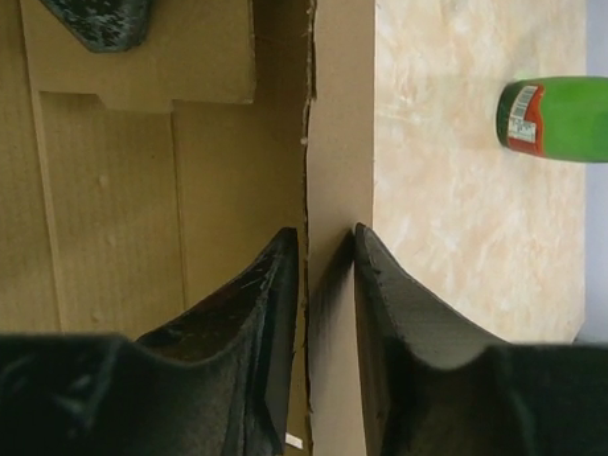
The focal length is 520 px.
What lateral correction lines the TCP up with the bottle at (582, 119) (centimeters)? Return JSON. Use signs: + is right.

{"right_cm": 18.6}

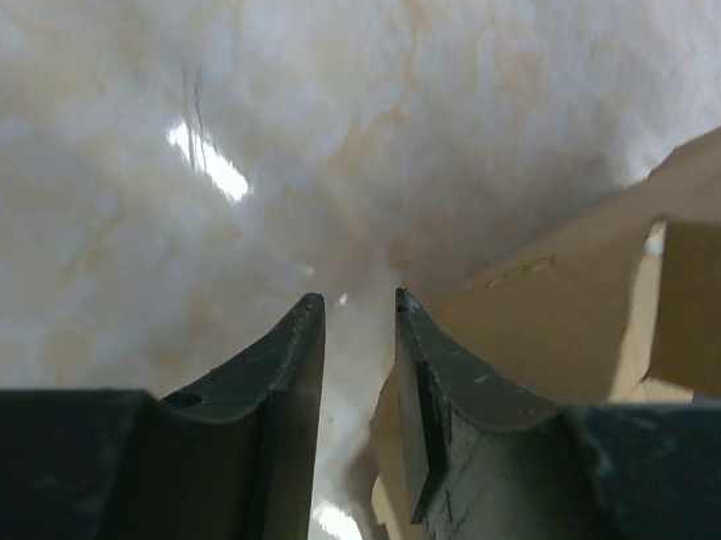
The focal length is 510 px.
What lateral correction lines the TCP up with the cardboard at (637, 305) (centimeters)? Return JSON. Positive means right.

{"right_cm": 6.3}

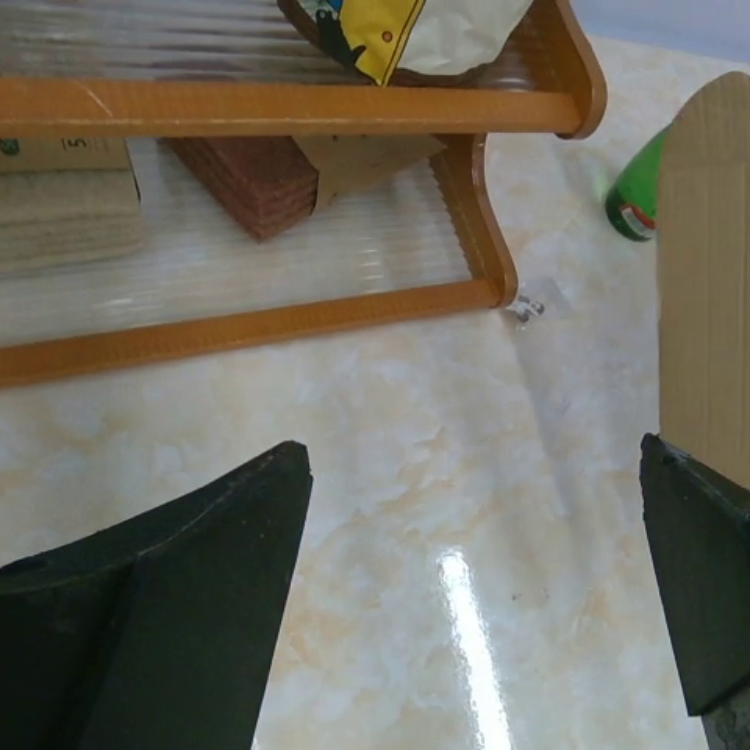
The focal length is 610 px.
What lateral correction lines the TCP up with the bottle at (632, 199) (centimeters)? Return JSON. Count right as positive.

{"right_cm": 13.3}

